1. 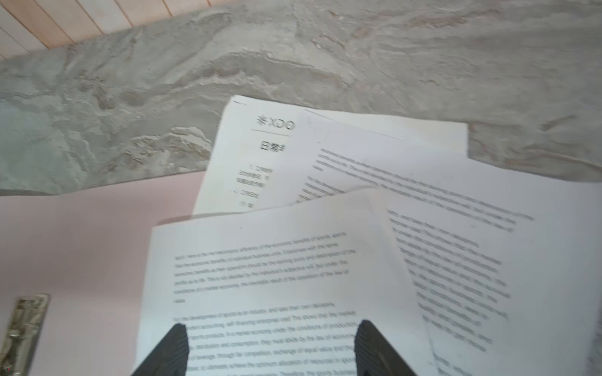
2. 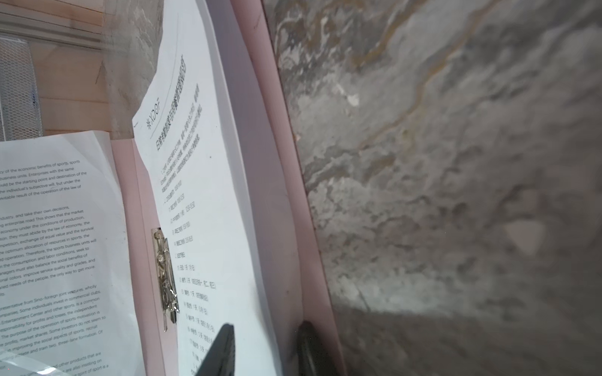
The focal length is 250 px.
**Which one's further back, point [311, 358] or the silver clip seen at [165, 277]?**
The silver clip seen at [165, 277]

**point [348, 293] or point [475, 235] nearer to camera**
Point [475, 235]

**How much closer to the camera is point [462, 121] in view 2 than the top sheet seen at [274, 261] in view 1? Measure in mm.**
142 mm

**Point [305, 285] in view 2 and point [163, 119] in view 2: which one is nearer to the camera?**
Point [305, 285] in view 2

